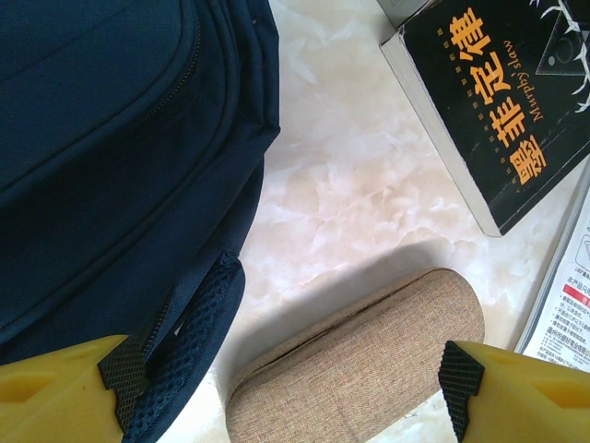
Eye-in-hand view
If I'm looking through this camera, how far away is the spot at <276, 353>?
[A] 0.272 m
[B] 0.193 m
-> [B] 0.193 m
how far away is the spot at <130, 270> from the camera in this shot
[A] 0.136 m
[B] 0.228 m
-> [A] 0.136 m
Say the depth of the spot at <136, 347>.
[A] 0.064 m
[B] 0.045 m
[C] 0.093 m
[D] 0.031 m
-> [C] 0.093 m
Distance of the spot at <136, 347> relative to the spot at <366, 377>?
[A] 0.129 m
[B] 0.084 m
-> [A] 0.129 m
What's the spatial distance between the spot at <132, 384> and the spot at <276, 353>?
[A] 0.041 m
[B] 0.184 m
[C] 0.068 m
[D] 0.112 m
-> [D] 0.112 m
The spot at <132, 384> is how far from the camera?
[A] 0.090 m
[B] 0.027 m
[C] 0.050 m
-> [A] 0.090 m
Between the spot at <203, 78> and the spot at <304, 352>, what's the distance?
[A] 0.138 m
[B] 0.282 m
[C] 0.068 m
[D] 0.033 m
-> [A] 0.138 m
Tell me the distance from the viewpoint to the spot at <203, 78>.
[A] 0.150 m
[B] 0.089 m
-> [A] 0.150 m
